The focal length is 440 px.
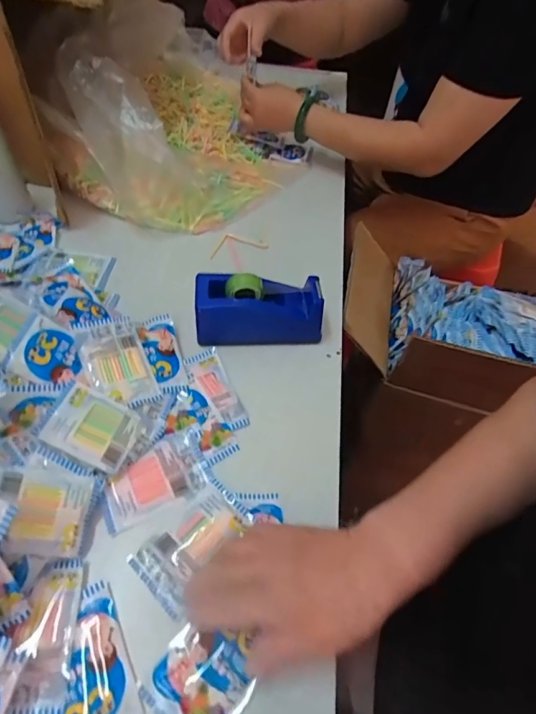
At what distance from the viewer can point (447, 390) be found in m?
0.604

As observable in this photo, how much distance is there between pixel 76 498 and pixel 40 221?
438mm

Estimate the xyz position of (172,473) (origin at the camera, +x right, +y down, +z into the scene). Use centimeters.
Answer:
(-9.2, 11.2, 42.0)

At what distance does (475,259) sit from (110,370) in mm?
749

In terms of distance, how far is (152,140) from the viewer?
561mm

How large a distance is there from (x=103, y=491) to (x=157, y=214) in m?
0.394

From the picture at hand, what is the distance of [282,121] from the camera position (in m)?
0.760

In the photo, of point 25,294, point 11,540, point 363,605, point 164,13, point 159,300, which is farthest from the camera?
point 164,13

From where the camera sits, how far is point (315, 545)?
0.324 m

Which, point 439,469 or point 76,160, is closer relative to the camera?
point 439,469

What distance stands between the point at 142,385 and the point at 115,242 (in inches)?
13.03

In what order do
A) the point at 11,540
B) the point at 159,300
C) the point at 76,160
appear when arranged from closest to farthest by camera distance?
the point at 11,540 < the point at 76,160 < the point at 159,300

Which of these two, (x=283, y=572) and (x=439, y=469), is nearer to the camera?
(x=283, y=572)

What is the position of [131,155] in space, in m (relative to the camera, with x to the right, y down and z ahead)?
(-0.186, -0.273, 0.588)

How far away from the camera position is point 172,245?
2.191ft

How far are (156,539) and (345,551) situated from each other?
0.169m

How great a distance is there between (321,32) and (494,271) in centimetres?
60.8

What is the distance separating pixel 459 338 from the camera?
2.089 ft

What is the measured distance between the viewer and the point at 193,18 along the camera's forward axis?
1.682m

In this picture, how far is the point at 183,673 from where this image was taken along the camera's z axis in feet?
1.079

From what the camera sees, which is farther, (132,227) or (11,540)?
(132,227)

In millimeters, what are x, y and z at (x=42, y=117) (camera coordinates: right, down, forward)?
(-316, -335, 604)

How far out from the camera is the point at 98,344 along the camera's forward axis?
0.450 metres
